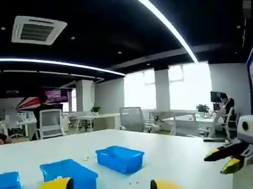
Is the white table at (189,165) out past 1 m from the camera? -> No.
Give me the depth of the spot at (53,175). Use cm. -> About 33.1 cm.
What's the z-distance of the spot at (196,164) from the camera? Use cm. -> About 44.0 cm.
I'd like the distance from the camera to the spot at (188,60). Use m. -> About 4.525 m.
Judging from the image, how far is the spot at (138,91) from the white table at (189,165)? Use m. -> About 5.124 m.
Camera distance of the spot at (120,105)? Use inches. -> About 218.6 in.
